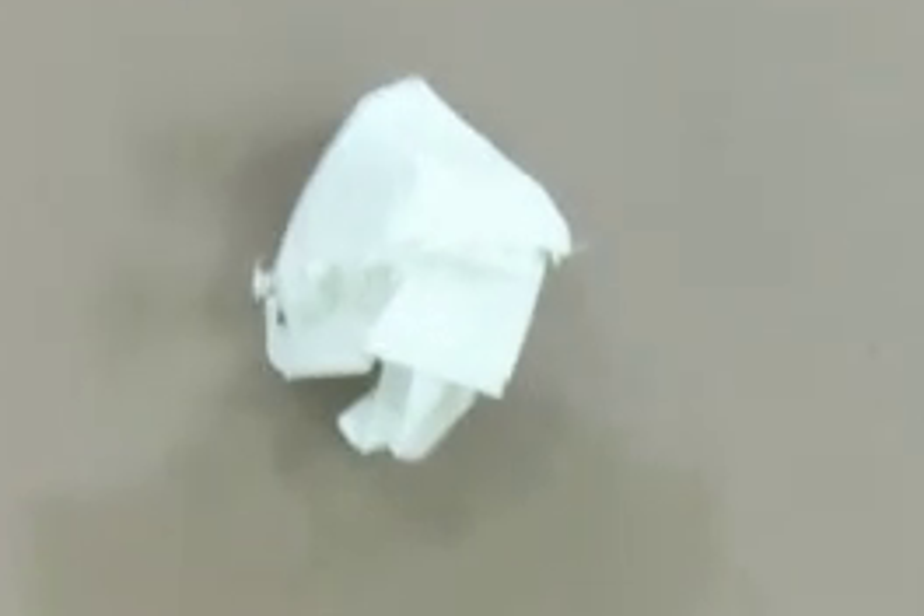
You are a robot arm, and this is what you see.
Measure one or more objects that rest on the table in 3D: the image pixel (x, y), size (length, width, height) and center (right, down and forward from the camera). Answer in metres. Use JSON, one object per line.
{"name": "crumpled white paper", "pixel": [414, 253], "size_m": [0.068, 0.059, 0.036], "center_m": [-0.013, -0.006, 0.280]}

